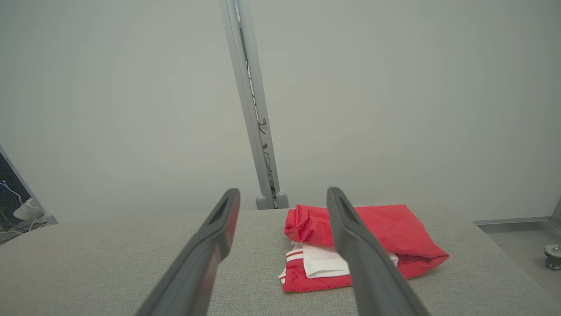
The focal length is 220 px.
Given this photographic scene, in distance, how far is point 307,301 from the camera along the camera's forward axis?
0.251 metres

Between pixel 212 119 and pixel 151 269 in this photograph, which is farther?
pixel 212 119

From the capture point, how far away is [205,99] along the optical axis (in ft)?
2.022

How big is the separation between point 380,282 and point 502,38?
29.78 inches

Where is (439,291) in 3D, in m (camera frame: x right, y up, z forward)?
(0.183, -0.134, 0.244)

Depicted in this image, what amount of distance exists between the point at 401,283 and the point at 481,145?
776mm

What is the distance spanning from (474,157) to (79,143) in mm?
1251

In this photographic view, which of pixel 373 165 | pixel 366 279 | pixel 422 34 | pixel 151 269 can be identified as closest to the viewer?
pixel 366 279

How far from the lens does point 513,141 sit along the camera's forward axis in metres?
0.591

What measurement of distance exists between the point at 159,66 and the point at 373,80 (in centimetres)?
57.8

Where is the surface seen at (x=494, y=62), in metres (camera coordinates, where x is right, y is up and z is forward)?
(0.533, 0.280, 0.517)

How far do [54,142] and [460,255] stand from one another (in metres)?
1.127

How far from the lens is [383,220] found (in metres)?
0.315

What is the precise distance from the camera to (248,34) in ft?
1.800

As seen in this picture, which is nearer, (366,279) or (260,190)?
(366,279)

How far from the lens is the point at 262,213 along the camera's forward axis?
0.449 metres

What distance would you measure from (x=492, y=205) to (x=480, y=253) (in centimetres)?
56.9

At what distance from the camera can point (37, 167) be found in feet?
2.491

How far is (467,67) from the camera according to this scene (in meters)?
0.528

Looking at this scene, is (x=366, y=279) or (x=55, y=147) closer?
(x=366, y=279)

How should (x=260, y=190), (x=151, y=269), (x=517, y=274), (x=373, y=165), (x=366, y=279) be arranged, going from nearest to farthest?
(x=366, y=279) < (x=517, y=274) < (x=151, y=269) < (x=373, y=165) < (x=260, y=190)

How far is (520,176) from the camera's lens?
631 mm

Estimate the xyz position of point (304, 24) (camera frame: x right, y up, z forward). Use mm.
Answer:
(57, 369, 526)
